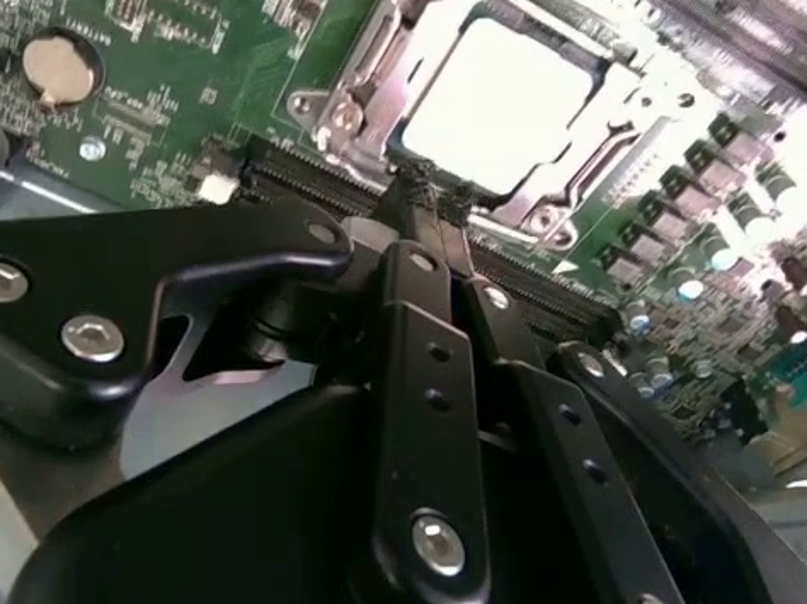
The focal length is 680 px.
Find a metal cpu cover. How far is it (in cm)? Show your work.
Location: (472, 75)
Edges: (367, 23), (624, 152)
Span in pixels = sqrt((624 - 367)^2 + (152 - 23)^2) = 288 px
Actual span: about 8.3 cm
Depth = focal length * actual span / span in pixels = 680 * 8.3 / 288 = 19.6 cm
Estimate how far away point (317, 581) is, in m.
0.06
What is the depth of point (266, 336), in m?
0.11
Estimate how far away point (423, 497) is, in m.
0.07
